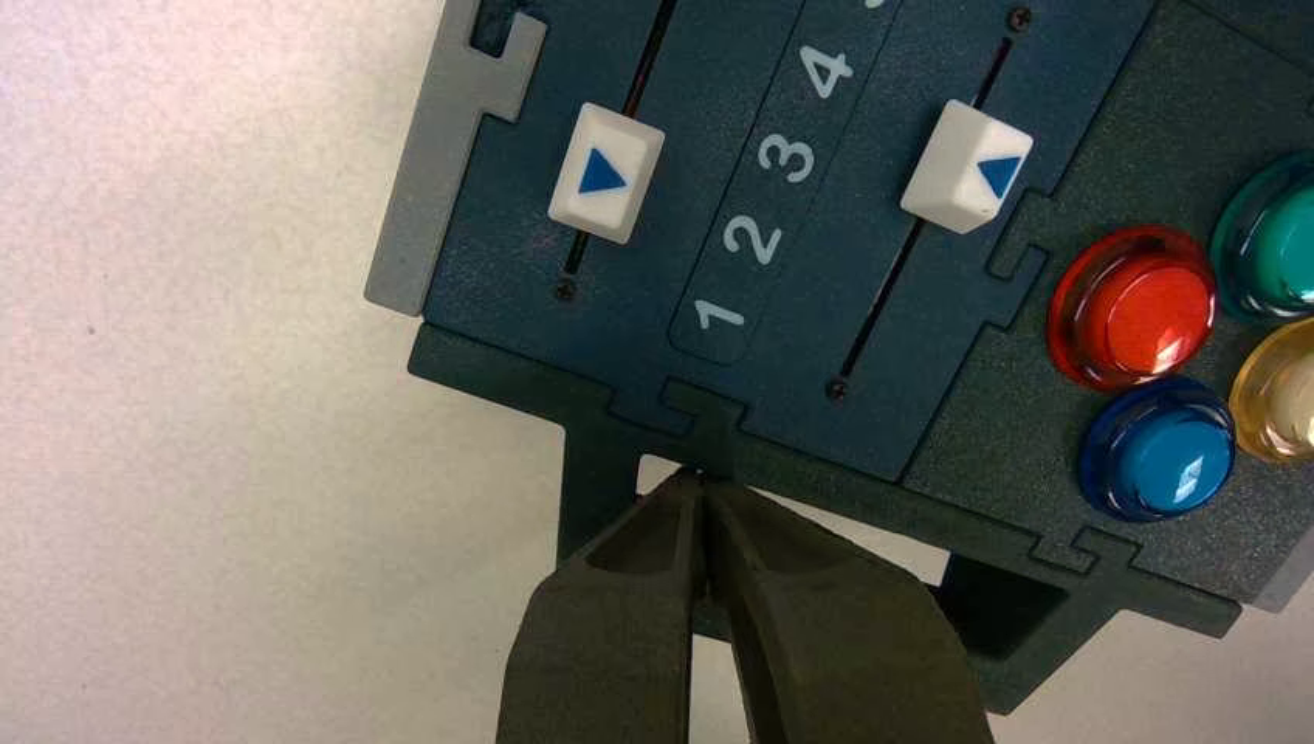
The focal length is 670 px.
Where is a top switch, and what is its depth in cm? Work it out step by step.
Position in the image: (973, 155)
Opposite edges: (941, 225), (992, 117)
Size in pixels = √((992 − 941)² + (225 − 117)²) = 119 px
True size ≈ 1.8 cm
Depth = focal length × true size / size in pixels = 670 × 1.8 / 119 = 10.1 cm
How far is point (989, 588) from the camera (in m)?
0.16
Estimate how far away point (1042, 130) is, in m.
0.12
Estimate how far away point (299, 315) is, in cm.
14.2
